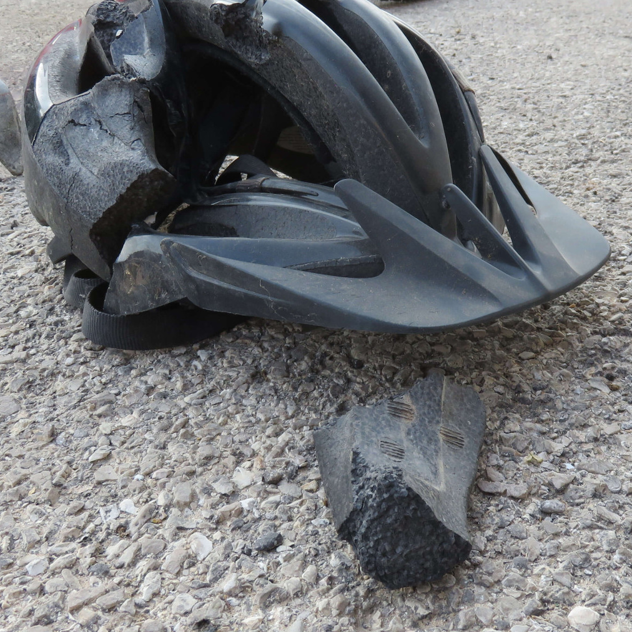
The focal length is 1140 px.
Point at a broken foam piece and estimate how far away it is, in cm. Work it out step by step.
Pixel: (404, 479)
Opposite edges: (386, 584), (431, 372)
Span in pixels = sqrt((431 - 386)^2 + (584 - 372)^2) = 217 px
True span ≈ 8.6 cm
Distance from the camera = focal length * true span / span in pixels = 1140 * 8.6 / 217 = 45.2 cm
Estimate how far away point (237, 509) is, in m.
0.466
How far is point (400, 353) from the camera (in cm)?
52.6
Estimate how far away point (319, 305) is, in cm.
47.9
